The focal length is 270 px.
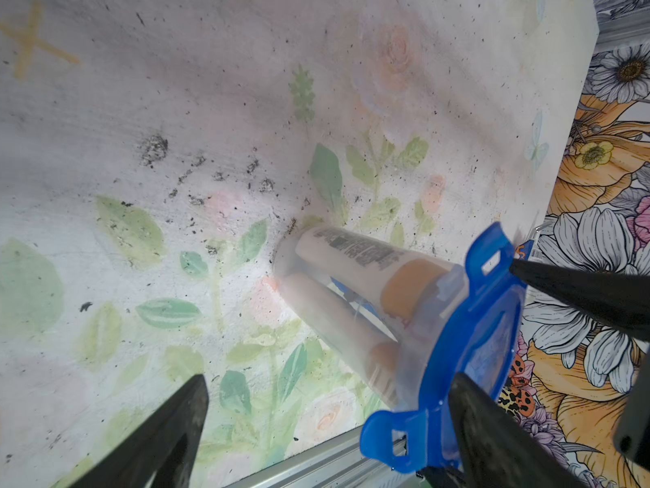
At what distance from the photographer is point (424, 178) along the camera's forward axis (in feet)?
1.015

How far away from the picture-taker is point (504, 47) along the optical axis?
350mm

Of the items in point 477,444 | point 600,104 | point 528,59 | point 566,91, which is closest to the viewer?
point 477,444

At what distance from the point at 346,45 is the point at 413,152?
121mm

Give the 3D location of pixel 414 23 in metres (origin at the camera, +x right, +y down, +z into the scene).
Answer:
(0.084, -0.192, 0.248)

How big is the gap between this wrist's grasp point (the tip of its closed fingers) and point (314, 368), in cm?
18.8

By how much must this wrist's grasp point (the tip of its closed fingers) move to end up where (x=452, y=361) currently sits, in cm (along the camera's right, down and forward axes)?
(5.0, -0.3, 1.6)

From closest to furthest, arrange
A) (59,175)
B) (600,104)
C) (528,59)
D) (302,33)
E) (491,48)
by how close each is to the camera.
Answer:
(59,175) → (302,33) → (491,48) → (528,59) → (600,104)

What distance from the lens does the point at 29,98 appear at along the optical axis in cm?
12.4

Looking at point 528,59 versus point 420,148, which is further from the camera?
point 528,59

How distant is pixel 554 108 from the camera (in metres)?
0.501

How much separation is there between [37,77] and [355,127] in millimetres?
192

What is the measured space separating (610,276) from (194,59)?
9.19 inches

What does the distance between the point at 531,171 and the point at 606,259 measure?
275mm

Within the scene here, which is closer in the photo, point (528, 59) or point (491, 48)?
point (491, 48)

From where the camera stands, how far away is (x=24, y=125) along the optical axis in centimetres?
12.5

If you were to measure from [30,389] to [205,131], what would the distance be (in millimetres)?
159

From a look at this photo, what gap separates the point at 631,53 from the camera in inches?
22.22

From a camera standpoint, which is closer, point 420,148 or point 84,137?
point 84,137

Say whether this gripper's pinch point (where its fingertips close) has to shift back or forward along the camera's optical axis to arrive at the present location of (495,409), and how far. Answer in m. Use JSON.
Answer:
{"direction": "back", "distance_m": 0.022}

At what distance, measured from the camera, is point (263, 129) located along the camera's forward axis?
18.8 centimetres

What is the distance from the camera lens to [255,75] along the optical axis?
0.580ft

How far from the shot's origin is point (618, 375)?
53.8cm

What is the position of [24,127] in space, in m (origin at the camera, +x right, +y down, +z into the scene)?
(-0.136, -0.049, 0.125)

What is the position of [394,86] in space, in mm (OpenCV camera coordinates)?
(65, -138, 250)

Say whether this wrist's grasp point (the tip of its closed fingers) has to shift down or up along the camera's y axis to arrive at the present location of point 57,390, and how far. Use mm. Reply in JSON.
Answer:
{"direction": "down", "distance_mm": 27}

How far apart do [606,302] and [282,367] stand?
22.1 cm
